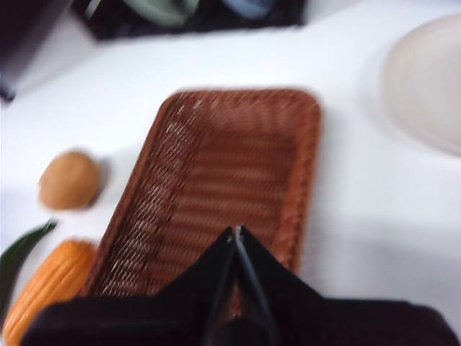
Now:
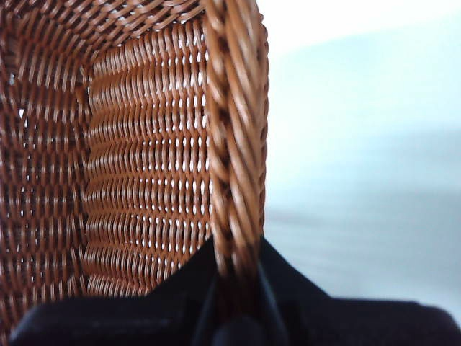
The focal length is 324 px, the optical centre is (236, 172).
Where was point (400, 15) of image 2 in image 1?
[280, 70]
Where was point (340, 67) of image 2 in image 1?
hidden
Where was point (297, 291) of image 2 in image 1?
on the gripper
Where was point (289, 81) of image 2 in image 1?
hidden
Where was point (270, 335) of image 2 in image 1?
on the gripper
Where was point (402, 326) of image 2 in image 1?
on the gripper
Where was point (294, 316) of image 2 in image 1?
on the gripper
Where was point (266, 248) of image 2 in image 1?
on the gripper
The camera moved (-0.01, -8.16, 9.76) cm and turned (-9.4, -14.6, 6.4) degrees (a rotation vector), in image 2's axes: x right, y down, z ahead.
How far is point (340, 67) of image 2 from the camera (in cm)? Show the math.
Same point in image 1: hidden, so can't triangulate
Estimated depth ≈ 32.2 cm
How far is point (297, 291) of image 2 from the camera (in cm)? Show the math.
Same point in image 1: it moves with the camera, so can't triangulate
Estimated depth ≈ 8.3 cm
